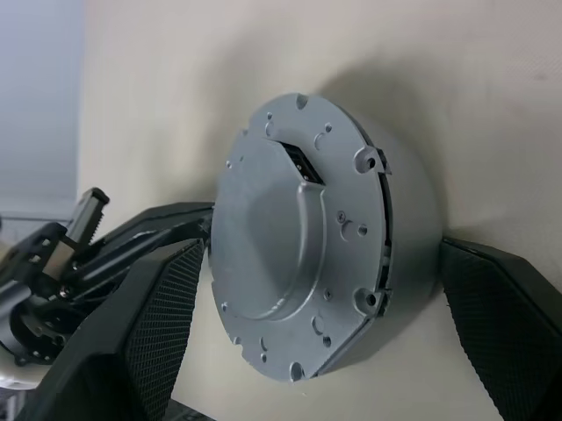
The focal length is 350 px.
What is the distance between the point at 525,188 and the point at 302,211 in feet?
0.181

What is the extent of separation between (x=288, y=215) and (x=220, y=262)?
0.142 feet

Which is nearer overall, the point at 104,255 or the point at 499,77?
the point at 499,77

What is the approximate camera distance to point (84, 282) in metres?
0.141

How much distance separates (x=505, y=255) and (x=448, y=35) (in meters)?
0.065

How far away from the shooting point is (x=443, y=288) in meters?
0.089

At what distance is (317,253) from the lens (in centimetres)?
8.8

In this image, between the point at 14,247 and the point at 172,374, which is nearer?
the point at 172,374

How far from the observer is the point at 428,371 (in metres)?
0.098

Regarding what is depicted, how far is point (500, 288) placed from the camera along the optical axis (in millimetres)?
69

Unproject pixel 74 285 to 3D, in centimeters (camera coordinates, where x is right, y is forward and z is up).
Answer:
(-8.3, 14.1, -3.1)

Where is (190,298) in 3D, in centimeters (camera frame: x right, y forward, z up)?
(-2.2, 8.9, -2.3)

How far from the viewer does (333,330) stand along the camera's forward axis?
3.33 inches

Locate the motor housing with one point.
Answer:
(408,220)

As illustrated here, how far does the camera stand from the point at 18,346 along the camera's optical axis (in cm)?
13.4

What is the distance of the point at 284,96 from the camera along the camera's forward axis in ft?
0.356

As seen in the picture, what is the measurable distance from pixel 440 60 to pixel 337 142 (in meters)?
0.044

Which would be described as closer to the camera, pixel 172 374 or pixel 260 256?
pixel 172 374
